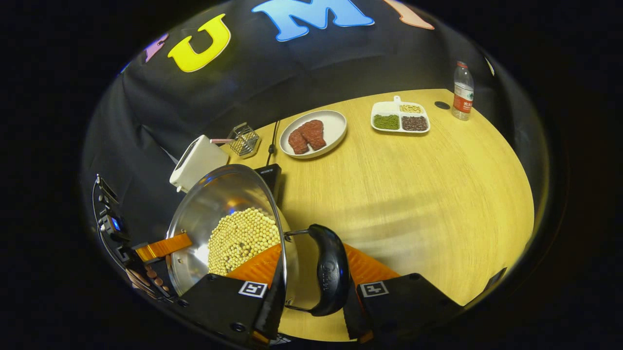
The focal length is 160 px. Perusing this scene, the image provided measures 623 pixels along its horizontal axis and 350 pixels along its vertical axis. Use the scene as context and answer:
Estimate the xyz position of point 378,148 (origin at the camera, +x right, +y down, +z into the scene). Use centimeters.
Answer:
(15.4, -8.3, 33.8)

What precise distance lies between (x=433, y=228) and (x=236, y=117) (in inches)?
30.94

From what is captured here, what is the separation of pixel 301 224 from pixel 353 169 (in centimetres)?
17.4

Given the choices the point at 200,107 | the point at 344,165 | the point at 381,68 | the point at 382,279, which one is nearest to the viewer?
the point at 382,279

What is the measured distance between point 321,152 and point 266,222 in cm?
24.4

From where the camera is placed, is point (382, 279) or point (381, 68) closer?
point (382, 279)

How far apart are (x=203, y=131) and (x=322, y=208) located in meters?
0.752

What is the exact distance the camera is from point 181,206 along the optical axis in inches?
7.84

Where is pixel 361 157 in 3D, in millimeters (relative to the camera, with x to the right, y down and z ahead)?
(112, -56, 343)

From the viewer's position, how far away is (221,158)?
1.760ft

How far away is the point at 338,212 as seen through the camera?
289mm

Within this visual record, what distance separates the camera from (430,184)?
0.775ft

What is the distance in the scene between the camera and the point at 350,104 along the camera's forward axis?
0.500 metres

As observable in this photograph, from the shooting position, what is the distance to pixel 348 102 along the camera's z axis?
51.4 cm

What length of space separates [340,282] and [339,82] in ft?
2.046

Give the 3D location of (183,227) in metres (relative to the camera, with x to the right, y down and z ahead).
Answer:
(-0.231, 0.098, 0.195)

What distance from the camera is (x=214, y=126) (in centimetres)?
62.3

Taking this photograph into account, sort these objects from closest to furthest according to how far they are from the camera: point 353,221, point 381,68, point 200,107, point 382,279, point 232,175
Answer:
point 382,279, point 232,175, point 353,221, point 381,68, point 200,107

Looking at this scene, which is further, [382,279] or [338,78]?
[338,78]

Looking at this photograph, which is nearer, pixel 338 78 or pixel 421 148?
pixel 421 148

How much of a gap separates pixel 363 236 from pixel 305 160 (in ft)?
0.854

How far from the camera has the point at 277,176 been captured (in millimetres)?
343

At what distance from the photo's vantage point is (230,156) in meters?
0.597
